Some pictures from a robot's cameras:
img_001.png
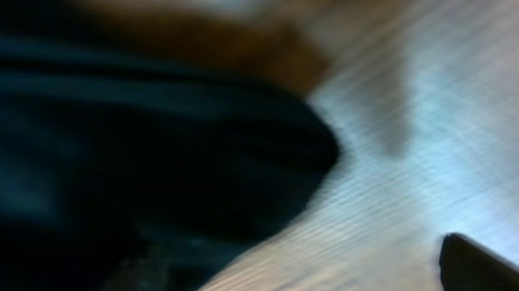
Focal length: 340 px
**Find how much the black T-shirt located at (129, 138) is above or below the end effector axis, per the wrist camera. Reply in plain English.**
Measured in the wrist cam image, the black T-shirt located at (129, 138)'s vertical distance from the end effector's aim line is 2.5 cm up.

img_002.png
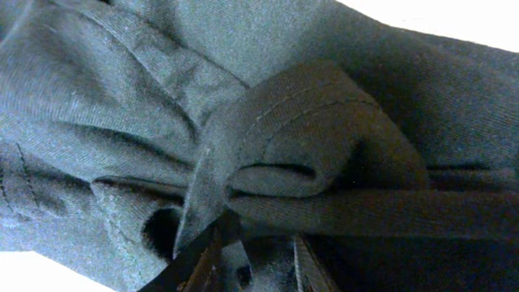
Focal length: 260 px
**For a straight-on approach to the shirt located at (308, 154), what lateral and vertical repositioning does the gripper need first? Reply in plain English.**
In the plane perpendicular to the gripper's axis, the tool must move to align with the shirt located at (308, 154) by 1.6 cm to the right and 3.6 cm up.

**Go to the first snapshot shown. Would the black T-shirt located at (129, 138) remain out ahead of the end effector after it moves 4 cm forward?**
Nope

